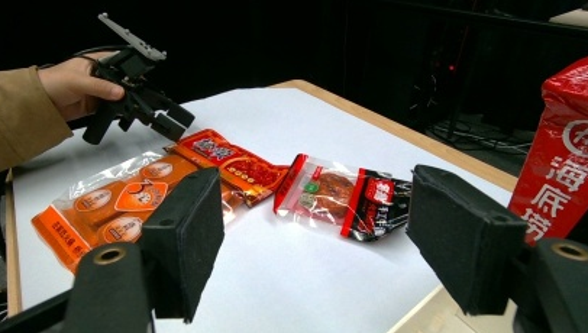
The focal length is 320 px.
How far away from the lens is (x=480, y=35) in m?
1.354

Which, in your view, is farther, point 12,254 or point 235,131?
point 235,131

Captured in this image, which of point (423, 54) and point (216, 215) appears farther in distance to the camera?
point (423, 54)

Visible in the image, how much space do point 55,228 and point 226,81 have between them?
3.818ft

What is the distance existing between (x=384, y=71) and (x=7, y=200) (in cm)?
159.7

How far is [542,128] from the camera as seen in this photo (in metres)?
0.206

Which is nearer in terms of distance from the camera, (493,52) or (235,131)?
(235,131)

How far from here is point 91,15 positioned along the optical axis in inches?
36.59

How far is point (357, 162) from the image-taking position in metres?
0.456

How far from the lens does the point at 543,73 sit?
1687 mm

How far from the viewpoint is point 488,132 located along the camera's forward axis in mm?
1909

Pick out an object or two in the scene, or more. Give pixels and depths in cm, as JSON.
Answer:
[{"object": "red carton", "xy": [561, 158], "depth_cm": 19.7}, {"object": "larger orange snack pack", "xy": [119, 204], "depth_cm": 33.9}]

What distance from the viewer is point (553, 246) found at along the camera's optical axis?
64 millimetres

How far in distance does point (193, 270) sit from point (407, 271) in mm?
280

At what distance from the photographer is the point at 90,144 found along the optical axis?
44.1cm

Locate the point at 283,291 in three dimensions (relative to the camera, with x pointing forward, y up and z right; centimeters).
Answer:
(28.5, -11.3, -1.0)

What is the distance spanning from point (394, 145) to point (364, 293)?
27.4 centimetres

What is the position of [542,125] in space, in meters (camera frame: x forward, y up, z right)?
(0.206, 0.027, 0.162)
